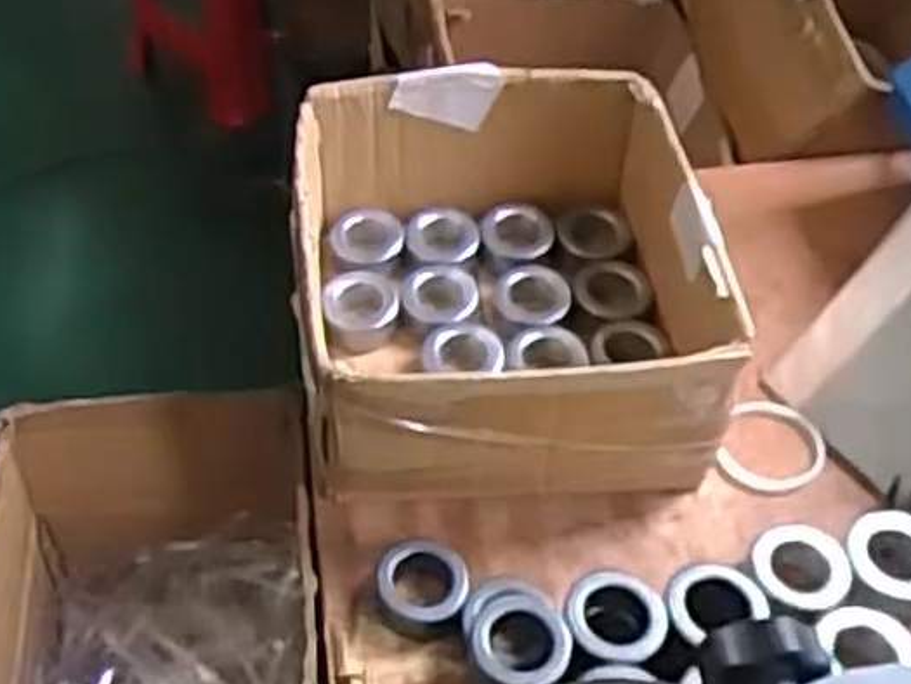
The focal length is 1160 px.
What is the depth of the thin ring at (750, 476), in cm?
95.6
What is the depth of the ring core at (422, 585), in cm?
88.2
